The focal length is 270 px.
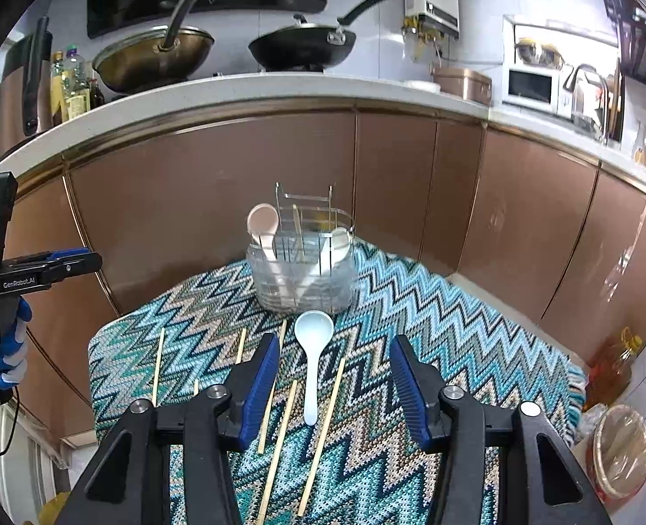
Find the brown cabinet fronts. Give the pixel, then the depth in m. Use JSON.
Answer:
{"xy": [206, 200], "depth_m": 0.432}

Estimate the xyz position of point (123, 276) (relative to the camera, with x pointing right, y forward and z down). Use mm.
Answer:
(-368, 399, 21)

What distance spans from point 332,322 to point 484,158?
86.1 cm

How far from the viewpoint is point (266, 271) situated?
0.347 metres

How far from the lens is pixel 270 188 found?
490mm

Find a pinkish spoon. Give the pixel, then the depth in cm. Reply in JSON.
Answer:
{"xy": [263, 224], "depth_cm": 35.9}

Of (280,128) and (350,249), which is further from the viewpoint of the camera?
(280,128)

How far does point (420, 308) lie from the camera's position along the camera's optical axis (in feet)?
1.266

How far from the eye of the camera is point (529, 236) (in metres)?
0.744

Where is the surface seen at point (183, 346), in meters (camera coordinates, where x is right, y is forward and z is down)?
(-0.194, 0.325, 0.113)

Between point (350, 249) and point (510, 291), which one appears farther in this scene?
point (510, 291)

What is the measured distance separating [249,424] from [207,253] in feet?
1.514

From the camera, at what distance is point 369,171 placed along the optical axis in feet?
1.953

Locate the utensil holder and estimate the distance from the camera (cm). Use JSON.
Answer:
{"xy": [302, 274], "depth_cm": 34.1}

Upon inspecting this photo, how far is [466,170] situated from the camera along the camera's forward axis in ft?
2.648

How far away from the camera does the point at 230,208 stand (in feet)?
1.528

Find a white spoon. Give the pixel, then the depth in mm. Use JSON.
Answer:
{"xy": [340, 244], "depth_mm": 362}

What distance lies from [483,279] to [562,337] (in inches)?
16.75

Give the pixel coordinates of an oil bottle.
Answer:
(614, 366)

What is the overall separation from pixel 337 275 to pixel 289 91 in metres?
0.332

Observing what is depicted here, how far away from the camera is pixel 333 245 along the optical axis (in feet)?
1.200

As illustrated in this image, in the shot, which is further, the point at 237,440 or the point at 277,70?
the point at 277,70

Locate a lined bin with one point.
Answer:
(620, 450)
